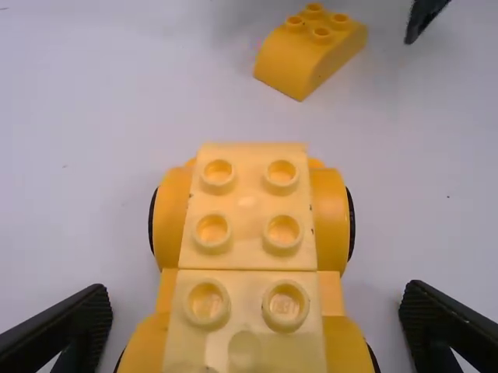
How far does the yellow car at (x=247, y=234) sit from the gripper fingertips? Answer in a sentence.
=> The straight-line distance between the gripper tips and the yellow car at (x=247, y=234) is 0.033 m.
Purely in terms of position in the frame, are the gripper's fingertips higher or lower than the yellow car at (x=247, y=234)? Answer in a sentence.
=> In the frame, the gripper's fingertips appear lower than the yellow car at (x=247, y=234).
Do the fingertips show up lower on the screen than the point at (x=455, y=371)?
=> No.
